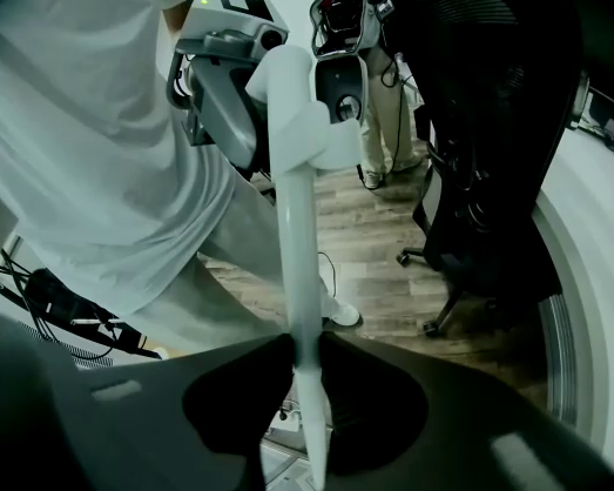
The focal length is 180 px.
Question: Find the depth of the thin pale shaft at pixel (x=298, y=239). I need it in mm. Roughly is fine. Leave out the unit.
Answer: 88

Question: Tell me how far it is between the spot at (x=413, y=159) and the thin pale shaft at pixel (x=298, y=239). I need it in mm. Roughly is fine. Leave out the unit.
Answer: 1552

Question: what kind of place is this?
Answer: It looks like an indoor workspace or lab with people standing around.

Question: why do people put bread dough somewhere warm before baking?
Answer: Warmth helps the yeast work faster so the dough rises.

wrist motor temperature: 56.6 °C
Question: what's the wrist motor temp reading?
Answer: The wrist motor is reading 56.6 °C.

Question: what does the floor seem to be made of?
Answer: It looks like wood or wood-effect planks.

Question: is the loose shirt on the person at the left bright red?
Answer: No, that shirt is a pale whitish-grey.

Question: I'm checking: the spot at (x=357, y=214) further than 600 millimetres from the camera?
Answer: Yes.

